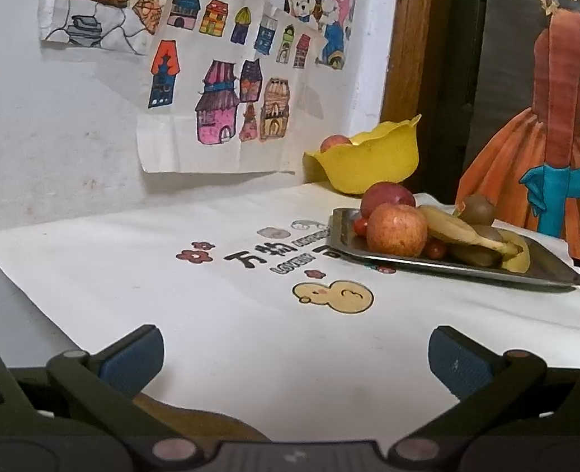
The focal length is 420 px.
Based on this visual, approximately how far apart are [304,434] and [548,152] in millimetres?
1013

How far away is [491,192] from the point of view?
99.2 centimetres

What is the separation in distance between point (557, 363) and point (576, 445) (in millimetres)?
258

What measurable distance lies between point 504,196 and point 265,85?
713mm

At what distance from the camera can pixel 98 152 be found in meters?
0.395

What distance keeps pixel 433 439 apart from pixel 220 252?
0.331 meters

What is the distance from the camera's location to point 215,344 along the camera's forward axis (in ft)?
0.784

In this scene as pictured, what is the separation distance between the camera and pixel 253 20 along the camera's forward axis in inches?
20.68

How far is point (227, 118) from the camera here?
0.549 m

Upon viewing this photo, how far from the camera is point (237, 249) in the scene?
39.6 centimetres

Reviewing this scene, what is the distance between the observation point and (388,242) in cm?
41.2

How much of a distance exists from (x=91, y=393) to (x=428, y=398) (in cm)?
19.3

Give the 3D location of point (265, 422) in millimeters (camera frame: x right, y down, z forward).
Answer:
(-12, 89, 184)

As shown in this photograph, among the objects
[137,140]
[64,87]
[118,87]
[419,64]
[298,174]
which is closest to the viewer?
[64,87]

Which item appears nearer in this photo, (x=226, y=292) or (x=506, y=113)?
(x=226, y=292)

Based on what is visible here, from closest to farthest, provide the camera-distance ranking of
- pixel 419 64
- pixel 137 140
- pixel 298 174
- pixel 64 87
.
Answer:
pixel 64 87 < pixel 137 140 < pixel 298 174 < pixel 419 64

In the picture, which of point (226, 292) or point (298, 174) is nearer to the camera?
point (226, 292)

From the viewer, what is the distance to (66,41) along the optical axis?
0.318 meters

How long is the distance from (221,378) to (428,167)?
3.212ft

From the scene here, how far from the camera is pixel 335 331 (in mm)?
275

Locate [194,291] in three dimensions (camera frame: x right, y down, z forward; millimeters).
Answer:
(-70, 41, 297)

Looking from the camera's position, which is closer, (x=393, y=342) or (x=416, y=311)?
(x=393, y=342)

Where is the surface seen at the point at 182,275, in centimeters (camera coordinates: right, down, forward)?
(-8.5, 3.1, 32.1)
